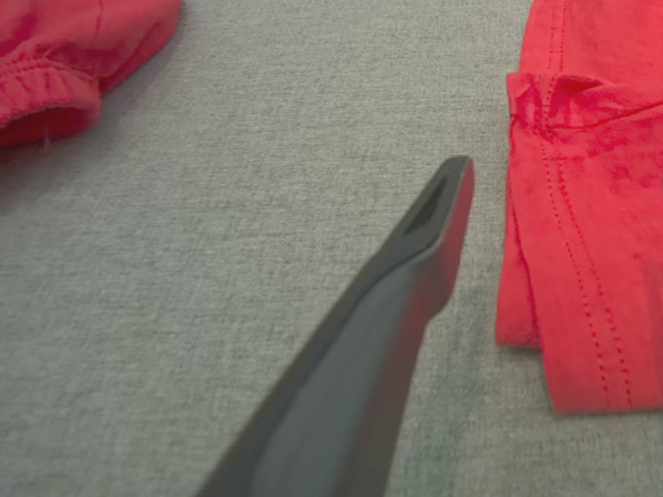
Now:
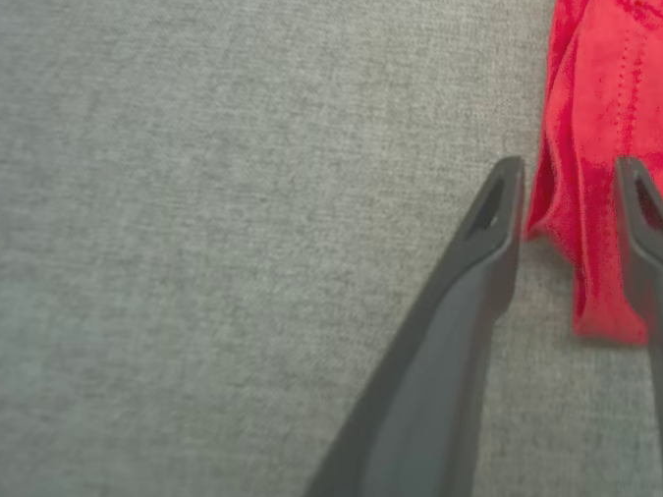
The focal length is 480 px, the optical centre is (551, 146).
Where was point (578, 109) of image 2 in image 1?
moved
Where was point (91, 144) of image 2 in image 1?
out of view
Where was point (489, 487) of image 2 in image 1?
out of view
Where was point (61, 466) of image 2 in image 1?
out of view
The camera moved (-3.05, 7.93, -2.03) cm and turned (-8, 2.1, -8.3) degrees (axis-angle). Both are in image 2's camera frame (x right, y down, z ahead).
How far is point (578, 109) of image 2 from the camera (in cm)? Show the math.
Match in image 1: it moved, so can't triangulate
Estimated depth ≈ 12.0 cm
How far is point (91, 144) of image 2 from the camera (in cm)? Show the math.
Match in image 1: out of view, so can't triangulate
Estimated depth ≈ 10.9 cm
